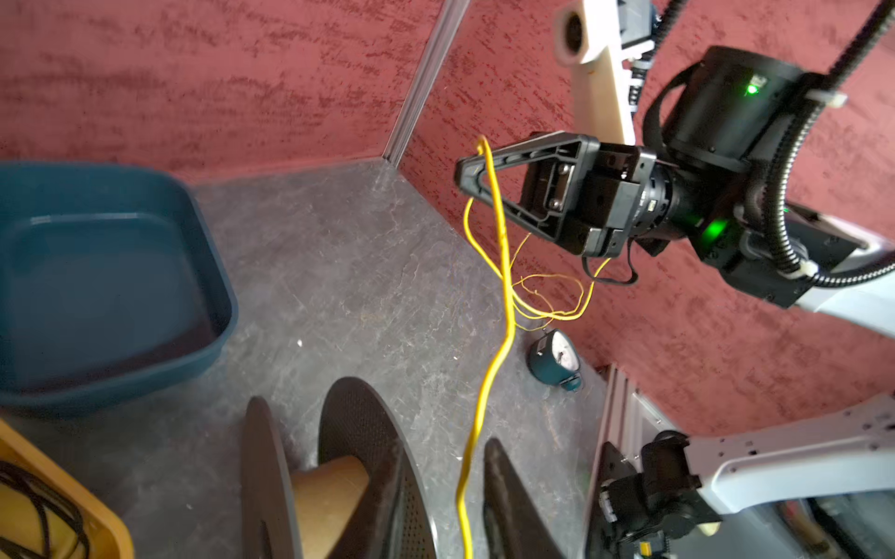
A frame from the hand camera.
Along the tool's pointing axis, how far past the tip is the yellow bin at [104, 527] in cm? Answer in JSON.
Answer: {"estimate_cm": 5.3}
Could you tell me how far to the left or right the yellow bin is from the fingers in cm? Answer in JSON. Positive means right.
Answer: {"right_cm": -21.5}
